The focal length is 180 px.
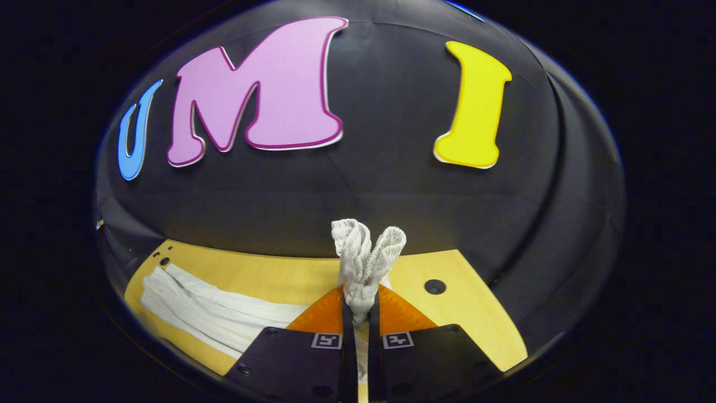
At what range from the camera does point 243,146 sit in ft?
0.66

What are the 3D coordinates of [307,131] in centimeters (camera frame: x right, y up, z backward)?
(-6.3, 10.4, -19.7)

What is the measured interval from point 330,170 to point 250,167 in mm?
122

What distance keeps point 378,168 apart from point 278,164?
140 millimetres

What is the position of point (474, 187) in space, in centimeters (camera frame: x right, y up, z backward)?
(21.0, 3.8, -27.7)

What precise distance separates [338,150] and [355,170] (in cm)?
4.1

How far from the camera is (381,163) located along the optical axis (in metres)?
0.24

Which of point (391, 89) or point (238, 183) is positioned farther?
point (238, 183)

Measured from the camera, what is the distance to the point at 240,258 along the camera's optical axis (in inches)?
13.41

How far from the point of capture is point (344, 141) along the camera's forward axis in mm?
213

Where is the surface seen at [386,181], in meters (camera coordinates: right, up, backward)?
(0.040, 0.041, -0.259)

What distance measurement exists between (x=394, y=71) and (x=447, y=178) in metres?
0.20

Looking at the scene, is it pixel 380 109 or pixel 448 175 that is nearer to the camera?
pixel 380 109

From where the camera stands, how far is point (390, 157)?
233mm

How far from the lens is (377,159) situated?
23.4cm

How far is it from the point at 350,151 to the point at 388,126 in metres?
0.06

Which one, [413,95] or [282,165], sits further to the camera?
[282,165]

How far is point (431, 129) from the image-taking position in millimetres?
206

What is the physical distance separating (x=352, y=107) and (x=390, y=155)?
8.8cm

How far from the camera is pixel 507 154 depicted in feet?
0.75

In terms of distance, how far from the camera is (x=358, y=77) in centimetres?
15.6
